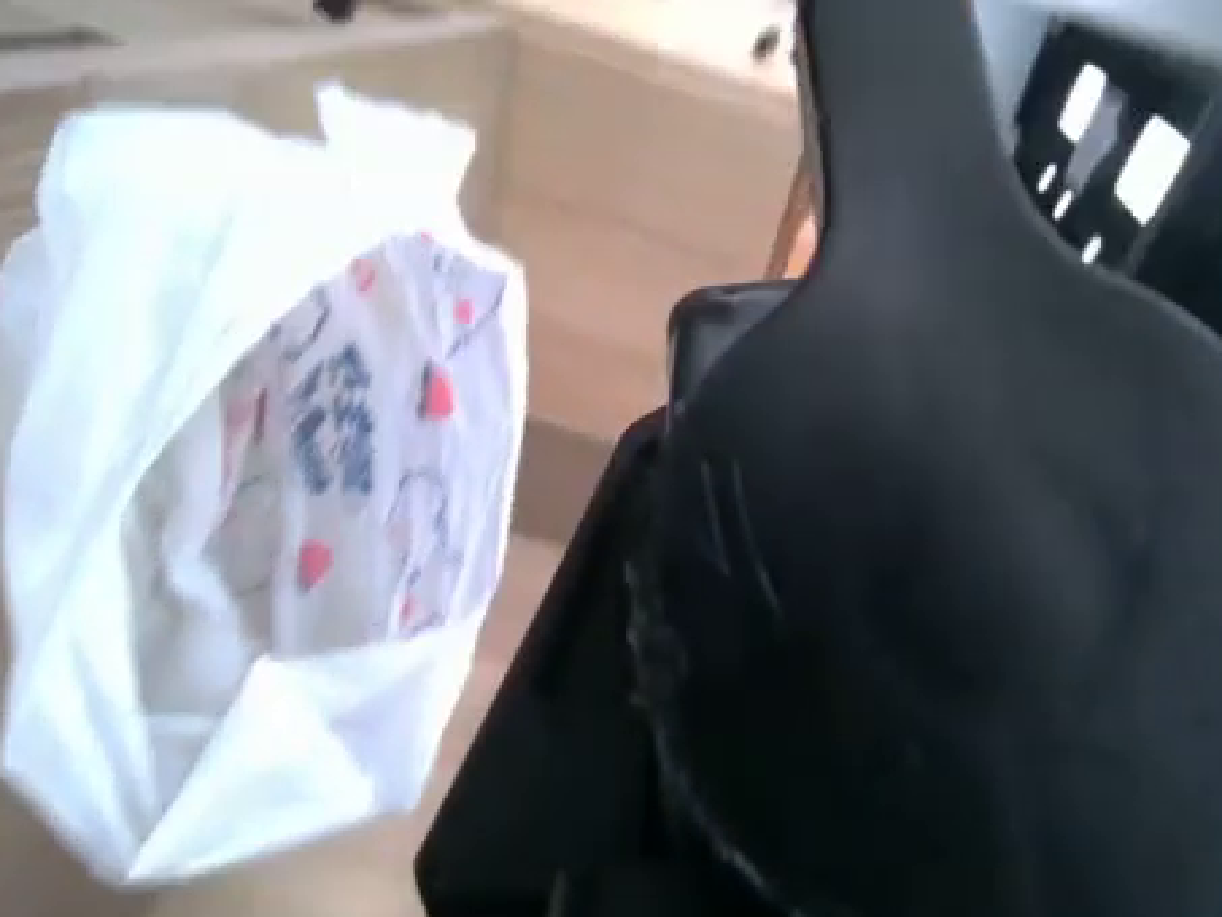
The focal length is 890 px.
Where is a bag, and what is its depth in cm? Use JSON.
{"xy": [260, 570], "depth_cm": 50.8}
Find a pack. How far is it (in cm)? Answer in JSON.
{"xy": [346, 459], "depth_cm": 50.7}
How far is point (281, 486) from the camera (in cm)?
50.2
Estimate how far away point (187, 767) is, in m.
0.41
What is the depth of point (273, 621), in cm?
50.8
